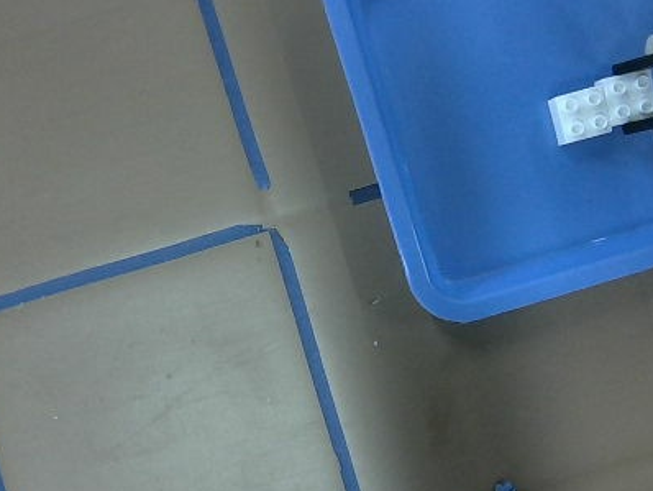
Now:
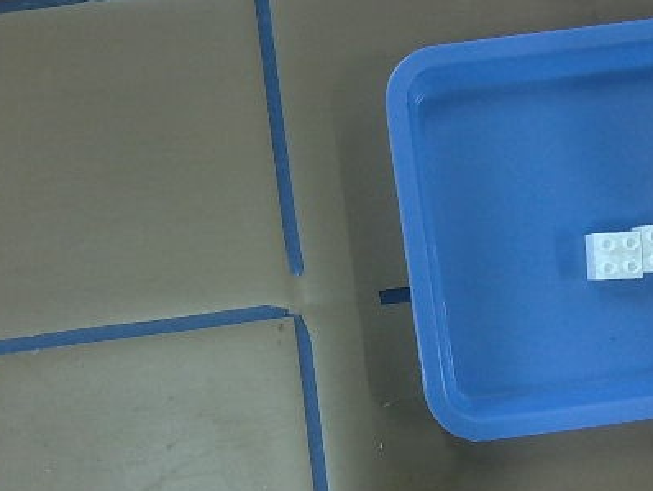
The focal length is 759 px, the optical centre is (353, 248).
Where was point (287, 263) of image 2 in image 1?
[253, 179]
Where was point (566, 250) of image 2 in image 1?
[531, 119]
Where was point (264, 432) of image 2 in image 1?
[259, 348]
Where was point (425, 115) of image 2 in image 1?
[365, 4]
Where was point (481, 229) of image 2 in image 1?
[441, 111]
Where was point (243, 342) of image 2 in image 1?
[222, 264]
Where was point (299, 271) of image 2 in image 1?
[266, 185]
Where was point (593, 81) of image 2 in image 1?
out of view
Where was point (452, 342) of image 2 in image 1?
[429, 230]
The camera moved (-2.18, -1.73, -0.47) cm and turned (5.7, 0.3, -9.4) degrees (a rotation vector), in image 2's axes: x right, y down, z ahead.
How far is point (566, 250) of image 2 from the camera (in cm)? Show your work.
Same point in image 1: (531, 119)
Lens distortion: small
With the camera's turn undone = (531, 119) rotated by (-5.7, -0.3, 9.4) degrees = (537, 225)
Disparity in x = 537 - 566 = -29 px
Pixels from centre = 537 - 353 = 184 px
Depth = (focal length * move right - pixels from centre * move ahead) / disparity = (759 * (-2.18) - 184 * (-0.47)) / (-29) = (-1654.62 - (-86.48)) / (-29) = -1568.14 / (-29) = 54.1 cm
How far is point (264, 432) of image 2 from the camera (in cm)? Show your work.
Same point in image 1: (259, 348)
Lens distortion: small
With the camera's turn undone = (259, 348) rotated by (-5.7, -0.3, 9.4) degrees = (232, 408)
Disparity in x = 232 - 264 = -32 px
Pixels from centre = 232 - 353 = -121 px
Depth = (focal length * move right - pixels from centre * move ahead) / disparity = (759 * (-2.18) - (-121) * (-0.47)) / (-32) = (-1654.62 - 56.87) / (-32) = -1711.49 / (-32) = 53.5 cm
